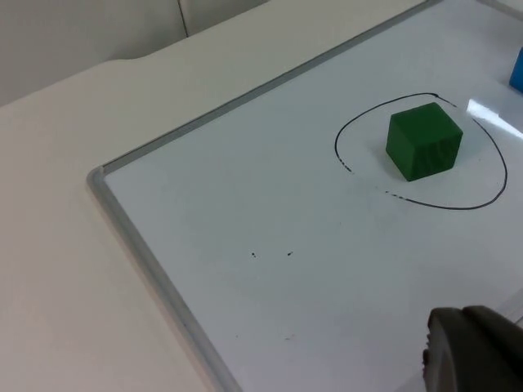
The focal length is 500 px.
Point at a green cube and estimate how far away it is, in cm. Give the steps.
Location: (423, 139)
Opposite edges: (387, 152), (461, 130)
Size in the image = √((461 - 387)² + (152 - 130)²) = 77 px
Actual size ≈ 7.3 cm
Depth = focal length × actual size / size in the image = 500 × 7.3 / 77 = 47.4 cm
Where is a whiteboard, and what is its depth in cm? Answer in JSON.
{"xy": [297, 257], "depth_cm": 45.5}
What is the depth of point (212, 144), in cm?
56.9
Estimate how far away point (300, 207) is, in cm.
49.3
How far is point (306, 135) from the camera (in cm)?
56.0
